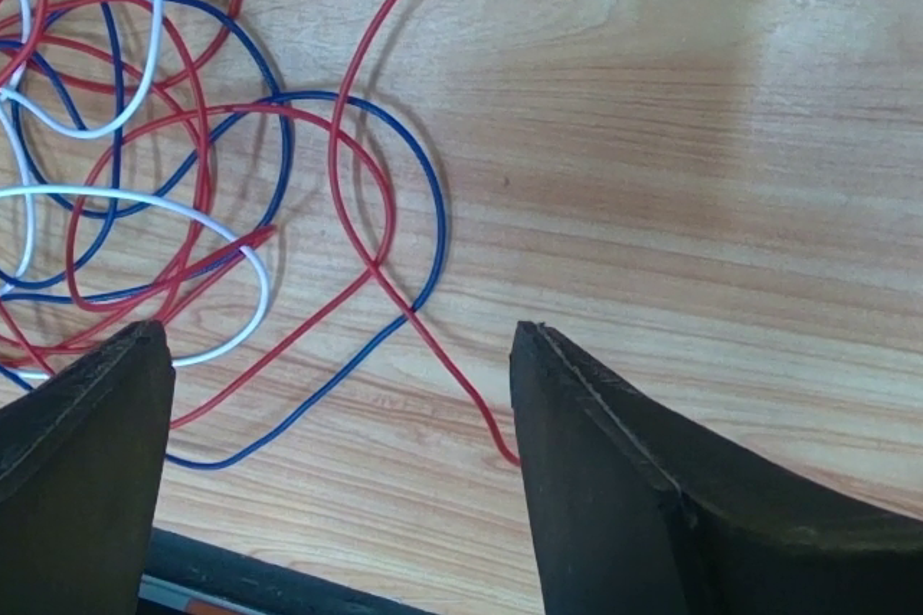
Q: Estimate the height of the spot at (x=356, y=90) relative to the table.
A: 0.000 m
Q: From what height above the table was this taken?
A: 0.197 m
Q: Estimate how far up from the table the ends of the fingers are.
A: 0.071 m
